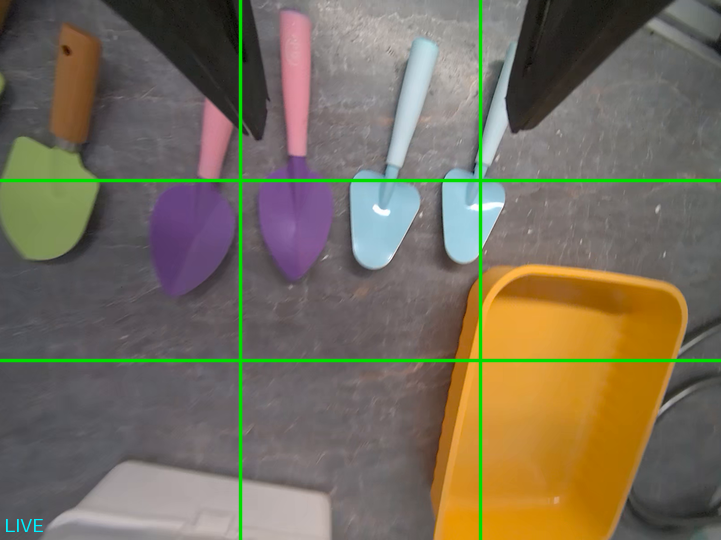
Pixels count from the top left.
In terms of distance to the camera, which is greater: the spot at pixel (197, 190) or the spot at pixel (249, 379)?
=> spot at pixel (249, 379)
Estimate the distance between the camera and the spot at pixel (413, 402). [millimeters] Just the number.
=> 380
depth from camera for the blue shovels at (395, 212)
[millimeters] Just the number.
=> 320
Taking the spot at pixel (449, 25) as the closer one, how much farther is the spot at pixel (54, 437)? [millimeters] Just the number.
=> 73
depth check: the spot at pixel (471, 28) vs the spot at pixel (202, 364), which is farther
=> spot at pixel (202, 364)
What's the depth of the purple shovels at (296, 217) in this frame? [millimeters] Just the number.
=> 318
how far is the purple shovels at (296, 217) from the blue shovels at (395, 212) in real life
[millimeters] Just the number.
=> 102
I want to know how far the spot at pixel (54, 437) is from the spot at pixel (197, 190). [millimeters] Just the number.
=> 304
